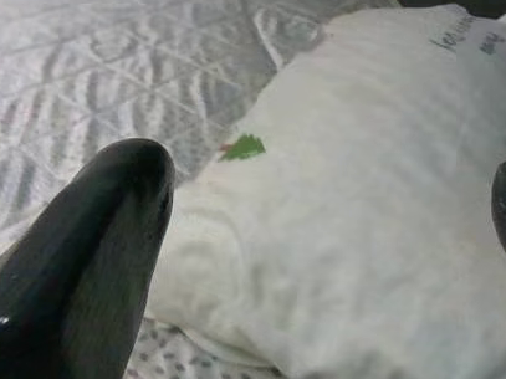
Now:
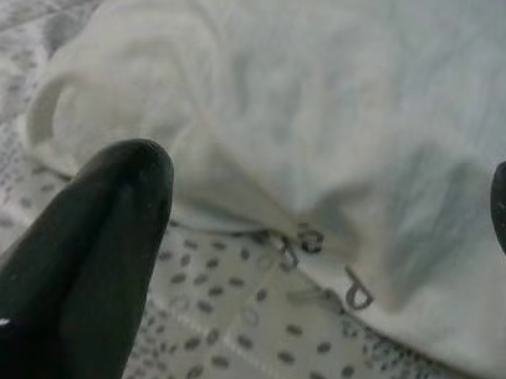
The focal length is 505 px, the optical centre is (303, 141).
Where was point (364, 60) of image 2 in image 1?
[340, 278]
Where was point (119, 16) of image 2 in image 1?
[182, 215]
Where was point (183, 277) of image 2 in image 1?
out of view
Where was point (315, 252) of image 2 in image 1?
out of view
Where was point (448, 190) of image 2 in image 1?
out of view
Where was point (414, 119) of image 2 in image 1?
[368, 331]
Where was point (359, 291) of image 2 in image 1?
out of view
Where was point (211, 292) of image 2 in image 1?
out of view
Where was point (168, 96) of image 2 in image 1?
[210, 285]
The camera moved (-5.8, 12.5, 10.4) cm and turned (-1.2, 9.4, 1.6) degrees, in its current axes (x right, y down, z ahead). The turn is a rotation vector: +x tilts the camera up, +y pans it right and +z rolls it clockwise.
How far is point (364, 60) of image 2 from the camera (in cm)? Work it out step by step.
Match in image 1: (340, 278)
Lens distortion: small
Corrected for the turn = (340, 278) rotated by (1.2, -9.4, -1.6) degrees = (261, 267)
Shift in y = 267 - 60 = 207 px
Pixels from centre = 267 - 141 = 126 px
Depth = (focal length * move down - pixels from centre * move ahead) / shift = (505 * 12.5 - 126 * 10.4) / 207 = (6312.5 - 1310.4) / 207 = 5002.1 / 207 = 24.2 cm
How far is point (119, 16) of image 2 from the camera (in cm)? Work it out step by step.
Match in image 1: (182, 215)
Lens distortion: small
Corrected for the turn = (182, 215) rotated by (1.2, -9.4, -1.6) degrees = (93, 213)
Shift in y = 213 - 16 = 197 px
Pixels from centre = 213 - 141 = 72 px
Depth = (focal length * move down - pixels from centre * move ahead) / shift = (505 * 12.5 - 72 * 10.4) / 197 = (6312.5 - 748.8) / 197 = 5563.7 / 197 = 28.2 cm
